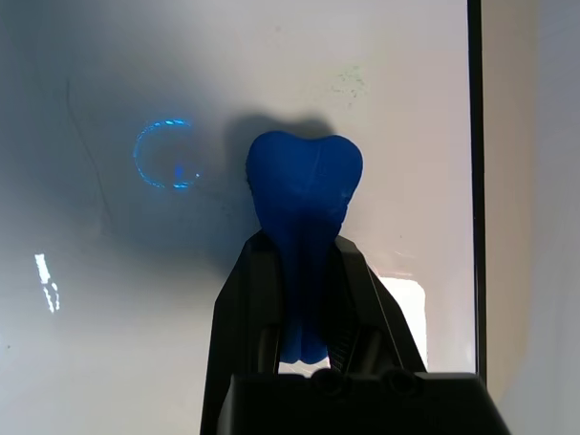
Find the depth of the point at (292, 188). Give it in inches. approximately 4.6 in
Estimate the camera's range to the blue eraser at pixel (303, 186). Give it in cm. approximately 11.8 cm
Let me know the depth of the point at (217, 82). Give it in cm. approximately 13.1 cm
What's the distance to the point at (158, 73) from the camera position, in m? approximately 0.124 m
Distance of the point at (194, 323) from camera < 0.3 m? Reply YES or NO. YES
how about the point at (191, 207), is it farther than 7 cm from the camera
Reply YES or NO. YES
